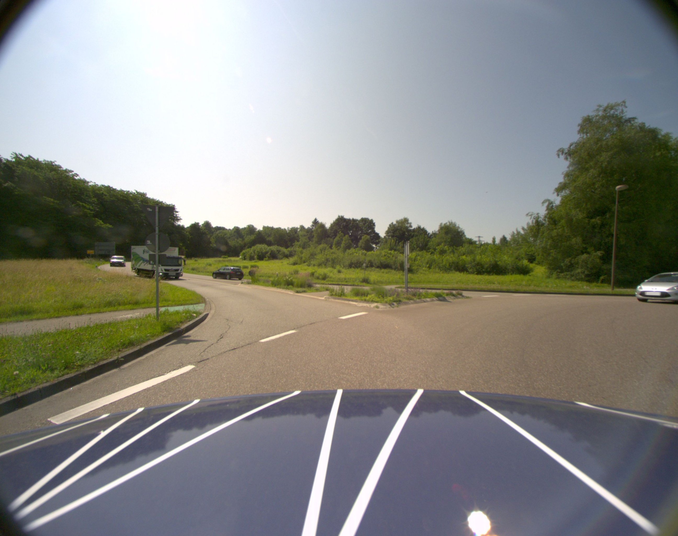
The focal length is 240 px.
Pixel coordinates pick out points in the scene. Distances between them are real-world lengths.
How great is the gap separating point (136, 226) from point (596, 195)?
99275 millimetres

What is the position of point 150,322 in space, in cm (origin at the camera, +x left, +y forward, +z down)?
(553, 693, 151)

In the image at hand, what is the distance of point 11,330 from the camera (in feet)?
23.5

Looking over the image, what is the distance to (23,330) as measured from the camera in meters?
7.14

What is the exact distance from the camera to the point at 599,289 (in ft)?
62.0

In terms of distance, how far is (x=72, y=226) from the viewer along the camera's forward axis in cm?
5650

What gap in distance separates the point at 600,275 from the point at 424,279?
18.6 m

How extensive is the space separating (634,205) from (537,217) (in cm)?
772

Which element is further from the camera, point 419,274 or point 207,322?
point 419,274

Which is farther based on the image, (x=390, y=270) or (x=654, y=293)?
(x=390, y=270)

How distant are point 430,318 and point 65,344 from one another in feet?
31.5

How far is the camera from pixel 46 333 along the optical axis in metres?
6.87

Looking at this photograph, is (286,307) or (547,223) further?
(547,223)

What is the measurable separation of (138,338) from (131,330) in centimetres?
115

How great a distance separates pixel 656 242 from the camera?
25884 millimetres

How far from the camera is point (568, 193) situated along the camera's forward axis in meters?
29.1

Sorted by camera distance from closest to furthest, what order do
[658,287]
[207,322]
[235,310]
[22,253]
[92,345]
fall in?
[92,345], [207,322], [235,310], [658,287], [22,253]

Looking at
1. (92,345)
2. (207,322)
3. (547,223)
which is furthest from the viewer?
(547,223)

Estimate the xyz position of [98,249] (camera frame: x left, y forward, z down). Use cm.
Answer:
(5504, 5413, -482)

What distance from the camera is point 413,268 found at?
34.7m

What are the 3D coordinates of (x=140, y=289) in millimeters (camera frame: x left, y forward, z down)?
(10057, 11976, 959)

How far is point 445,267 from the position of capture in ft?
110

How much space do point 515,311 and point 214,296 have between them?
15153 mm
